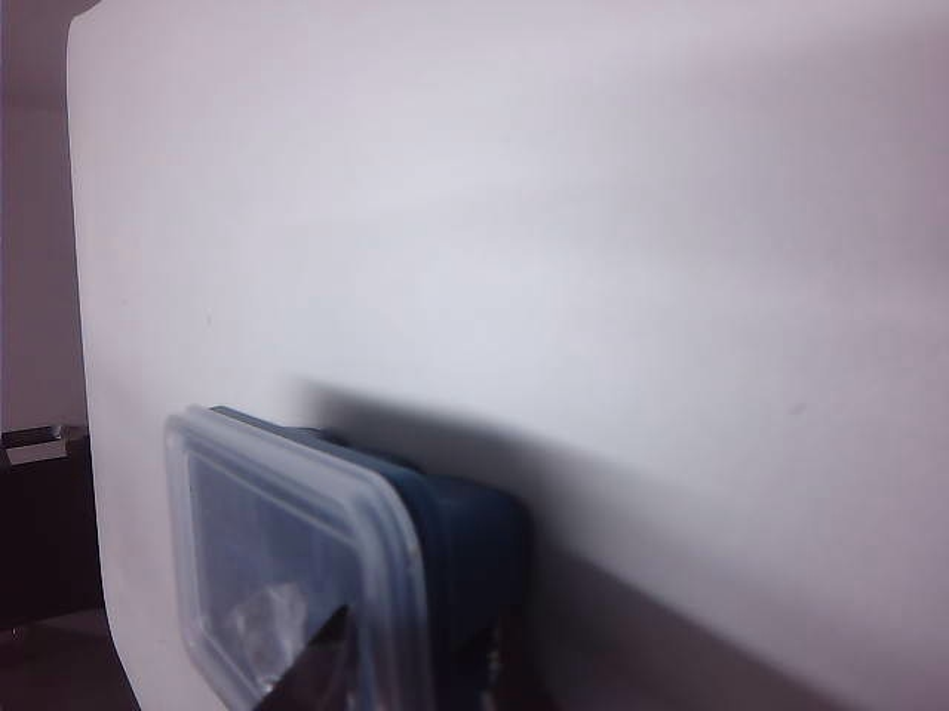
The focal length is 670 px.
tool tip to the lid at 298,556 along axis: 3 cm
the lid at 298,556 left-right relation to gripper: left
